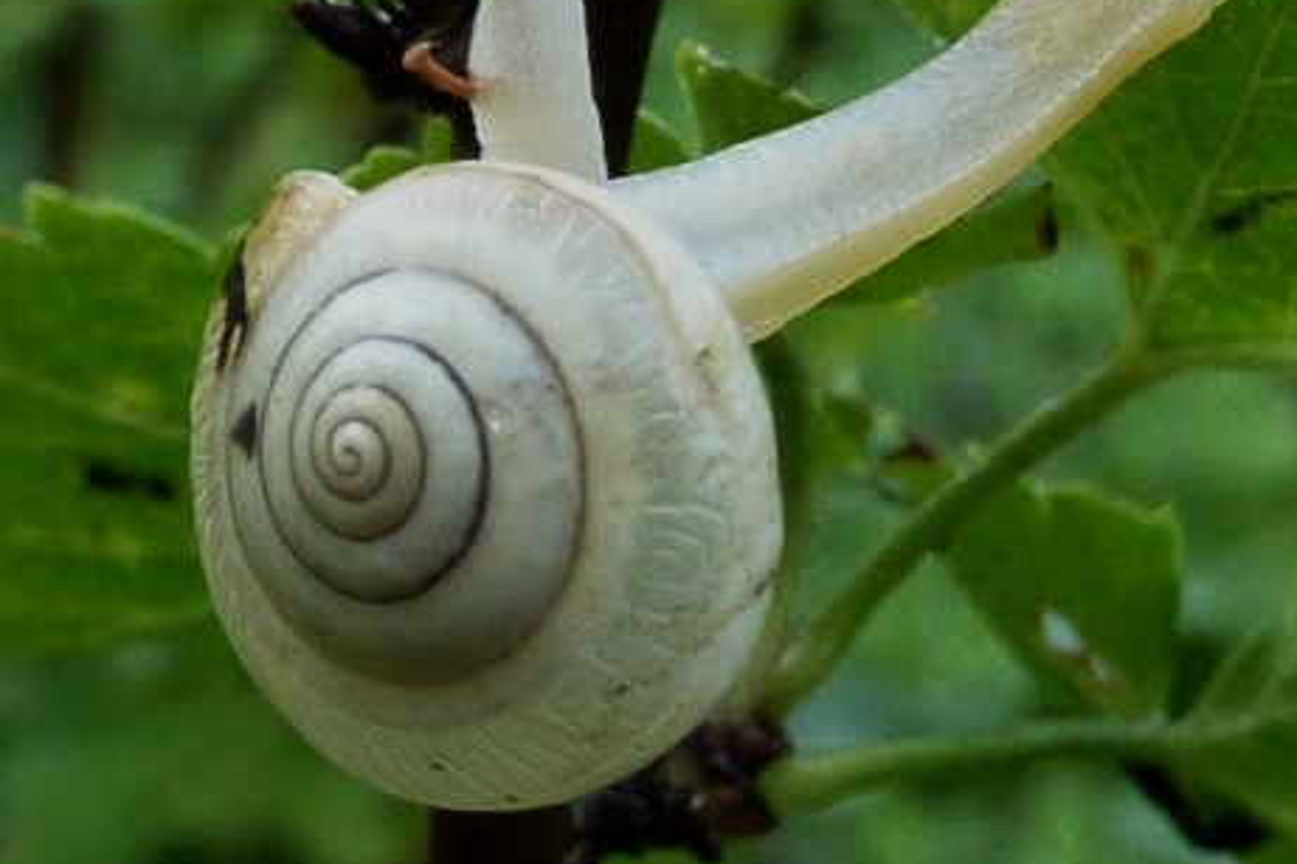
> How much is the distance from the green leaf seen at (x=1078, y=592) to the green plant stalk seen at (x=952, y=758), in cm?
1.7 cm
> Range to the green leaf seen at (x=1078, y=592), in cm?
15.7 cm
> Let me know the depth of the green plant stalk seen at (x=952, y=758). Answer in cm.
14.2 cm
